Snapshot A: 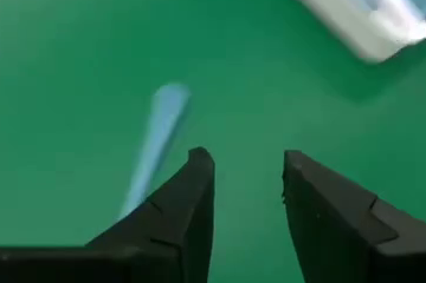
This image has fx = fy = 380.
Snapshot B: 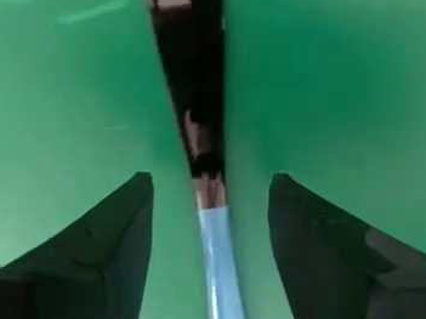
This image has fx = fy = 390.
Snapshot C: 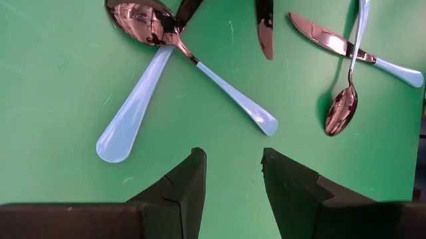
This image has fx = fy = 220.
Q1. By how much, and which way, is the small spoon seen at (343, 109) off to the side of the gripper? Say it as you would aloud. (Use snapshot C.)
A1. right by twelve centimetres

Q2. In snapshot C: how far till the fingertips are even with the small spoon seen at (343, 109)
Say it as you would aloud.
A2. twelve centimetres

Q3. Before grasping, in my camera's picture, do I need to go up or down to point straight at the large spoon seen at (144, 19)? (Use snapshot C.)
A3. up

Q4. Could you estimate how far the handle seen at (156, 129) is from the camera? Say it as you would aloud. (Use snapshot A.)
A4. twenty-seven centimetres

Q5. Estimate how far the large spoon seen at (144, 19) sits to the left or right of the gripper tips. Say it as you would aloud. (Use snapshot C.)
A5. left by six centimetres

